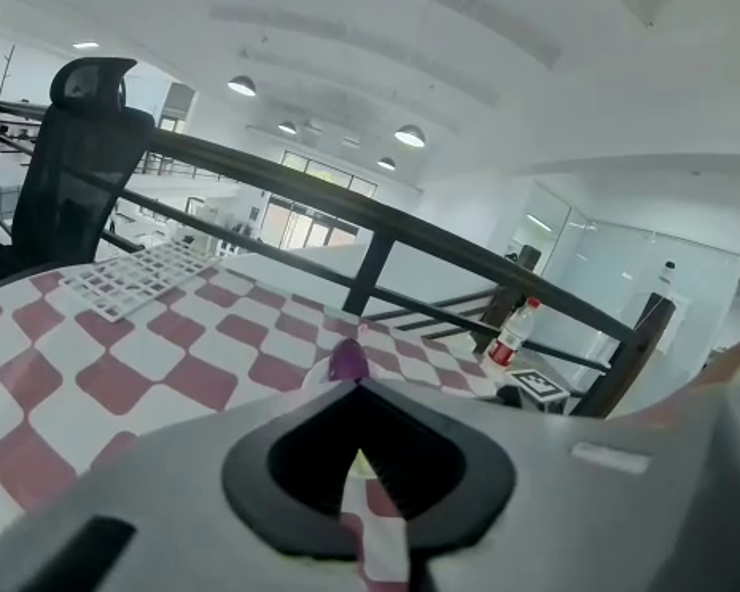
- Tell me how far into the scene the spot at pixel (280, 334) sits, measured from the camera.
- roughly 44.1 cm
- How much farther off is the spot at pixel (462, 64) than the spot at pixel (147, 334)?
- roughly 221.8 cm
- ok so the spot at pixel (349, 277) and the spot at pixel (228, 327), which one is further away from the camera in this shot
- the spot at pixel (349, 277)
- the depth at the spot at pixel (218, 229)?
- roughly 63.3 cm
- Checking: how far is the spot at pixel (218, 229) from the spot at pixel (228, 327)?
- roughly 41.0 cm
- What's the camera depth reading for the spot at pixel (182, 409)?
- roughly 22.7 cm
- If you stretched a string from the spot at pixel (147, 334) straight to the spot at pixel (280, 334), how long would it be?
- roughly 23.0 cm
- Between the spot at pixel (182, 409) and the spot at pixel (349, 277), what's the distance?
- roughly 53.3 cm
